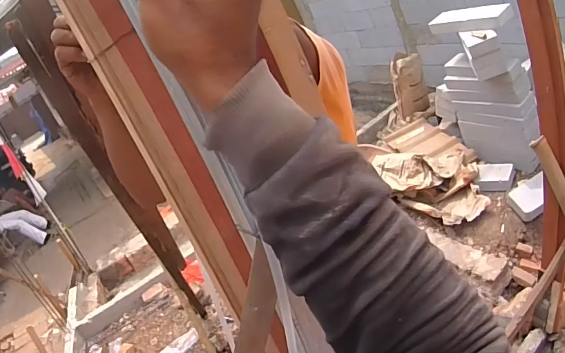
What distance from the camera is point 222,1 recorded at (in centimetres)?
22.0

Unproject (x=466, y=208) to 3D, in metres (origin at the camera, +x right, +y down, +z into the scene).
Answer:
(1.227, 0.191, 2.609)

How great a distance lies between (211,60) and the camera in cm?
23.0

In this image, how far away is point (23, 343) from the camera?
3.432 meters

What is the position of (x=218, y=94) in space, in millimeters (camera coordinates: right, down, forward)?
(-35, -46, 236)

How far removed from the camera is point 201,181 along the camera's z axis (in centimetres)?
43.9

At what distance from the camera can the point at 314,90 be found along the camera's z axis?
50.0 centimetres

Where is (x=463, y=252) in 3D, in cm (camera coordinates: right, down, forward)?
(111.3, 42.7, 237.5)

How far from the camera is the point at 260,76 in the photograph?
23.8 cm

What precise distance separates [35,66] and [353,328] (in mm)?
601

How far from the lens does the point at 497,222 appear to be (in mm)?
2440

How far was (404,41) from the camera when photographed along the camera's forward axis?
13.856ft

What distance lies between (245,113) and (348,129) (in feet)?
2.107

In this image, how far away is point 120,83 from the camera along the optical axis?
0.382 metres
